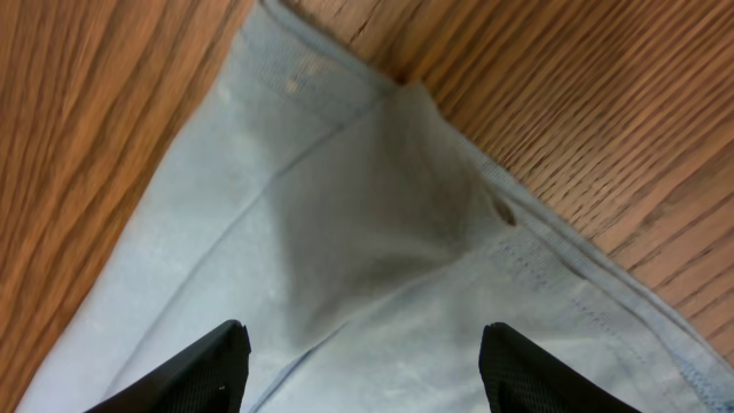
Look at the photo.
Input: Compute the left/right, up/down and forward/back components of the move to the cloth at (333, 227), in the hand frame.
Output: left: 1.1 cm, then up: 1.0 cm, then forward: 4.3 cm
